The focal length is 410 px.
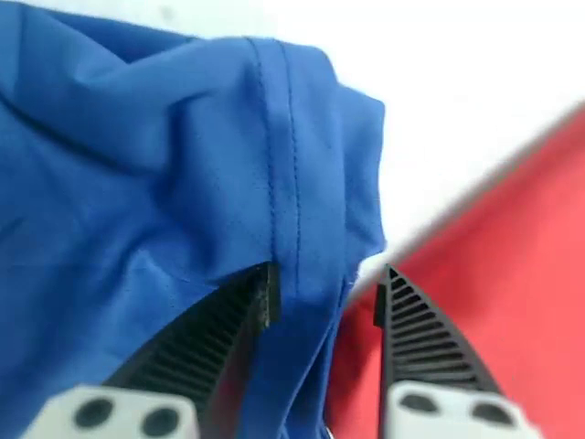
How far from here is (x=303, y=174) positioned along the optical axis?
0.414ft

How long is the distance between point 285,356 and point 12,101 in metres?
0.114

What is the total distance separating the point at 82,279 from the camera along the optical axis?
5.25 inches

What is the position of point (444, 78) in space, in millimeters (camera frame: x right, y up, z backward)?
(47, 47, -137)

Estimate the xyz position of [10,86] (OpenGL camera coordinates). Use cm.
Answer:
(-8.5, 3.9, -12.1)

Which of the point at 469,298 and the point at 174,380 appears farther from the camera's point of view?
the point at 469,298

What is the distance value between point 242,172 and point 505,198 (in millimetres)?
88

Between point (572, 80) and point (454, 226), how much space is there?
0.062m

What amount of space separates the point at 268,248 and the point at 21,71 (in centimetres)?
8.9

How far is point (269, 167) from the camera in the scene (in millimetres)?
126

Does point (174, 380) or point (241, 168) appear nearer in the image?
point (174, 380)

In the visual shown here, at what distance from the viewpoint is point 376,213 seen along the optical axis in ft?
0.452

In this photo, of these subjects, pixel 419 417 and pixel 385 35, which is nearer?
pixel 419 417

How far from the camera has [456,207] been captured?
150 mm

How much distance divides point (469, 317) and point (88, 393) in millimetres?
113

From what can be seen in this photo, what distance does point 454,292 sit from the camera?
0.455 ft

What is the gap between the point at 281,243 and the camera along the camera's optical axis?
0.427 ft

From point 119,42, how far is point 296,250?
0.082m

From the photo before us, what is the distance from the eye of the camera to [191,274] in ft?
0.442

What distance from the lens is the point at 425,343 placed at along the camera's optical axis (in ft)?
0.310

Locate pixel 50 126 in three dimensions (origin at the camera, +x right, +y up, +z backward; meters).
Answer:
(-0.075, 0.028, -0.123)
